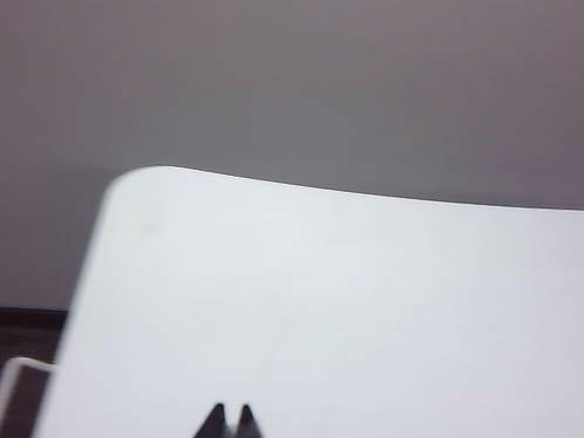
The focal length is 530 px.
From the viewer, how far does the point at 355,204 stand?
48.3 centimetres

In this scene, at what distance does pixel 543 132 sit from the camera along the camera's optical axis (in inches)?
34.27

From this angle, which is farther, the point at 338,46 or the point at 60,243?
the point at 60,243

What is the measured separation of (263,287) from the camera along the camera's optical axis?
0.39 m

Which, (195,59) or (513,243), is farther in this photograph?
(195,59)

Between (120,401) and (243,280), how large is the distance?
121 mm

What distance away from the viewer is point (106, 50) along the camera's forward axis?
75.1 cm

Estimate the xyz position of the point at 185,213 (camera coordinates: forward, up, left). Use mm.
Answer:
(435, 4, 87)

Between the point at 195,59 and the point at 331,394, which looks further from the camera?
the point at 195,59

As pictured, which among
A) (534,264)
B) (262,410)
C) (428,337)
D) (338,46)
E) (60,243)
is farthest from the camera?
(60,243)

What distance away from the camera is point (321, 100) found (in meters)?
0.81

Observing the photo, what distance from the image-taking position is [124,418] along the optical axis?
29.5cm

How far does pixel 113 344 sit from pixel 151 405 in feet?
0.16

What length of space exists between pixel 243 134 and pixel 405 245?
0.46 m

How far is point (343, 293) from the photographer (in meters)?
0.40

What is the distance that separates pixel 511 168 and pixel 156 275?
0.73 m

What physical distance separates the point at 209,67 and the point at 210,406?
572 mm

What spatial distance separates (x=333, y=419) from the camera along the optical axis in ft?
1.04

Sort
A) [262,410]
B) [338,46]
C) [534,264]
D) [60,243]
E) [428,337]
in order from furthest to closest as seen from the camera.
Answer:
1. [60,243]
2. [338,46]
3. [534,264]
4. [428,337]
5. [262,410]

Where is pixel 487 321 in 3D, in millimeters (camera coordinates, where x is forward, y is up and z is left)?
(399, -76, -144)

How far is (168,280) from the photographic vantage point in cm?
37.7

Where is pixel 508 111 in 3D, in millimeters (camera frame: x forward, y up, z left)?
(839, 168, -337)

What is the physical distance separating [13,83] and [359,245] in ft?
2.05
